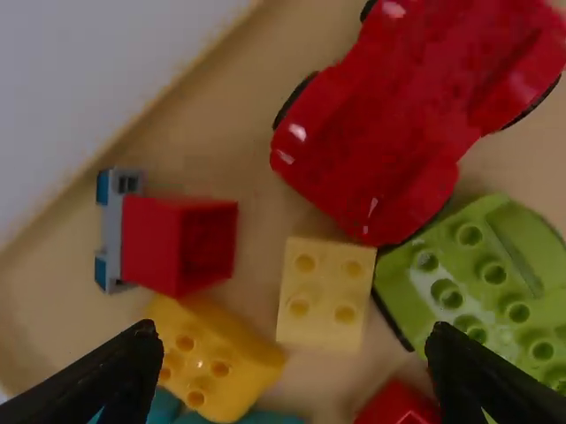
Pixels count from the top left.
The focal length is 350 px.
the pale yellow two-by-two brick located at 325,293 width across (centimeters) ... 3
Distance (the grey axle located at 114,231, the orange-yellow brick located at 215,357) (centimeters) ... 6
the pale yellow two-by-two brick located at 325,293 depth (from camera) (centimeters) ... 13
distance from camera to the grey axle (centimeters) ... 13
